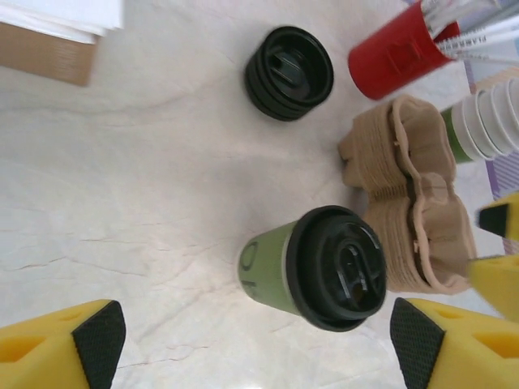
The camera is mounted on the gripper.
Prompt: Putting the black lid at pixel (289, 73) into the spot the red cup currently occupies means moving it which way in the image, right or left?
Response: right

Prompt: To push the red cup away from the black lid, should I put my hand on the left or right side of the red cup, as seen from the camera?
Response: left

